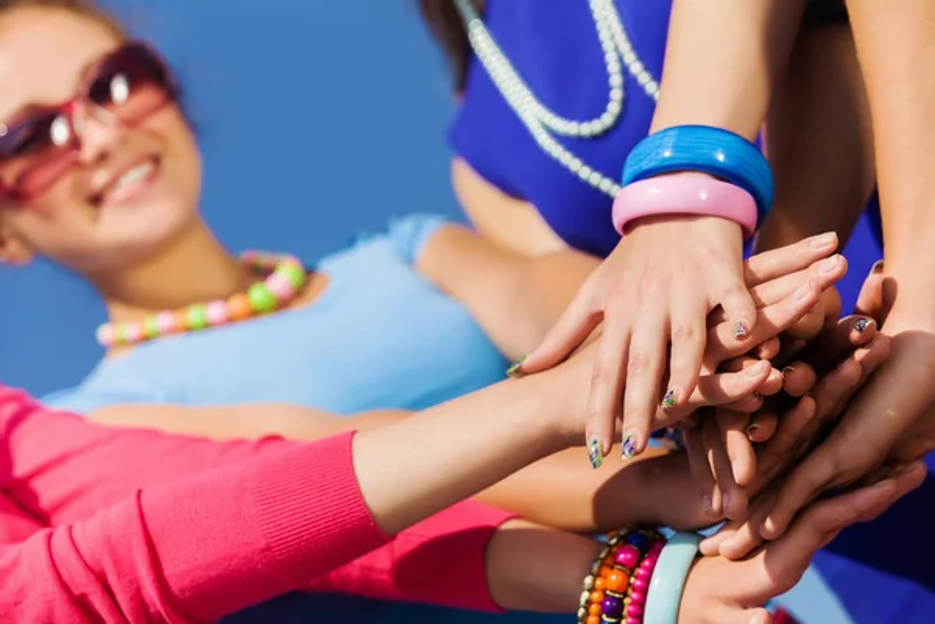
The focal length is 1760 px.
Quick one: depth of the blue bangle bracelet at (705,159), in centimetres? 90.2 centimetres
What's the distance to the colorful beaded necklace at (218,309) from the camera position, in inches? 51.1 inches
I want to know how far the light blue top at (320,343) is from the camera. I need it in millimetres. 1244 millimetres
